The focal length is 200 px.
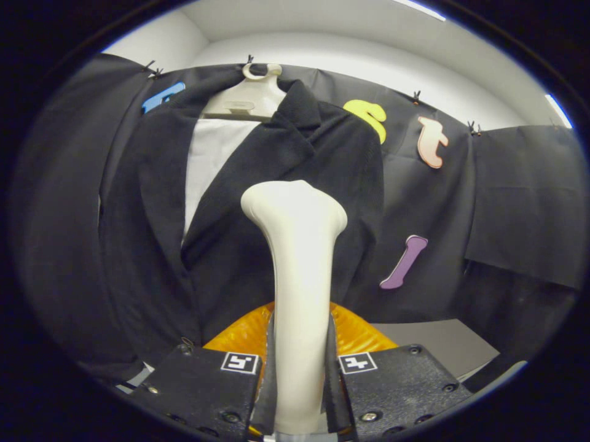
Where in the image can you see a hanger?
[249, 97]

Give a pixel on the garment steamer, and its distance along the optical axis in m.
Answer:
(294,257), 0.112 m

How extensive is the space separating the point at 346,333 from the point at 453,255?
3.077ft

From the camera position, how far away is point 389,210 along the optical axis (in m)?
0.676

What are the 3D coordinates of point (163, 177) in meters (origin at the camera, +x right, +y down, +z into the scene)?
(-0.161, -0.062, 0.205)

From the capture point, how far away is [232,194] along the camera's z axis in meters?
0.197

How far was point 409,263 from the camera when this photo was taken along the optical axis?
0.729 metres

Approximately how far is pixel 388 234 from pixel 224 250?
642 mm

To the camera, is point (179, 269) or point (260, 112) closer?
point (179, 269)

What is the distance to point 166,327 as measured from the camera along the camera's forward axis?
19.9cm

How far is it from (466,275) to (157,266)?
1.128m

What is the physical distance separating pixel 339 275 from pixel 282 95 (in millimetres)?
294

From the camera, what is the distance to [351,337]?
0.281 feet

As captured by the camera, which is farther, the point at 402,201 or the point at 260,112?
the point at 402,201

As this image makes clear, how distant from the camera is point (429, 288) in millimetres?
730

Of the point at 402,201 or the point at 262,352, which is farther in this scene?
the point at 402,201

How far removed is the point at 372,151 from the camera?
0.241m

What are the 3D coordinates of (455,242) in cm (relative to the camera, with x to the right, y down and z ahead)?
(72.8, 10.2, 70.2)

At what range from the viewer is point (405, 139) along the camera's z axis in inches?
25.89
